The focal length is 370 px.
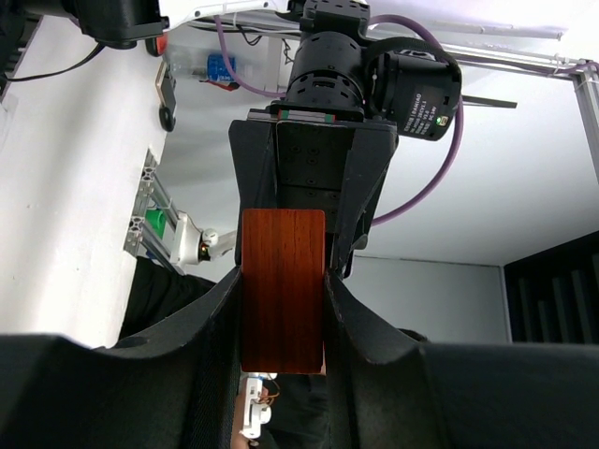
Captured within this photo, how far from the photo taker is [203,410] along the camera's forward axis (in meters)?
0.075

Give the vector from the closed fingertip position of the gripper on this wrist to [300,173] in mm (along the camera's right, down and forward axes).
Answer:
(7, -49, 65)

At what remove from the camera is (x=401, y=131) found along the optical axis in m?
0.268

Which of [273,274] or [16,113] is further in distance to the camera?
[16,113]

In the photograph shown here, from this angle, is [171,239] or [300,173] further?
[171,239]

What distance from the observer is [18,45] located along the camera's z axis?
415mm

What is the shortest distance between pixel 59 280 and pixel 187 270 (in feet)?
2.169

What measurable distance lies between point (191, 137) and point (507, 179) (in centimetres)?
131.6

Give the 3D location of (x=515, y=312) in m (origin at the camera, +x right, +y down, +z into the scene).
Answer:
(1.607, 0.637, 2.685)

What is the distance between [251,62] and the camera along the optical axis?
0.927 metres

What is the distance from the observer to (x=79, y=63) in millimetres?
491

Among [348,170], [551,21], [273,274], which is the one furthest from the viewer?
[551,21]

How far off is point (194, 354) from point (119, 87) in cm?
70.5

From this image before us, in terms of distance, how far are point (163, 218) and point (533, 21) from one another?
0.917 metres

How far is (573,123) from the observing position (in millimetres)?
1201

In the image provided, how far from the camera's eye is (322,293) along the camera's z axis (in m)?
0.123

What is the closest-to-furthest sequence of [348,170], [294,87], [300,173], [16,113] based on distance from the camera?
1. [348,170]
2. [300,173]
3. [294,87]
4. [16,113]

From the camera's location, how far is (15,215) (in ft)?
1.409

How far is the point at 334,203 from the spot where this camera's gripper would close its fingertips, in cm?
9.4

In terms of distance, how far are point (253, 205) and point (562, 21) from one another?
0.859m

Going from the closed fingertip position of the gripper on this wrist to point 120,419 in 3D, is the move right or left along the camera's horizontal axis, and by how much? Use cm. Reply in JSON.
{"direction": "left", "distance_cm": 1.8}

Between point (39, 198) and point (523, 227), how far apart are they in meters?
2.282

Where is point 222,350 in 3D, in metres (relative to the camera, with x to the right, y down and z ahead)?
(-0.019, 0.031, 0.091)

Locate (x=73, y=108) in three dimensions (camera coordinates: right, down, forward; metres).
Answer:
(-0.323, -0.170, 0.521)

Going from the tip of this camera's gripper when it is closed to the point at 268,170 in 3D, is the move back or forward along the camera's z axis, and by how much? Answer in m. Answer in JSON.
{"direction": "forward", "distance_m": 0.019}

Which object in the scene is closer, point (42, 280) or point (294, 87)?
point (294, 87)

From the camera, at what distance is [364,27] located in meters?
0.283
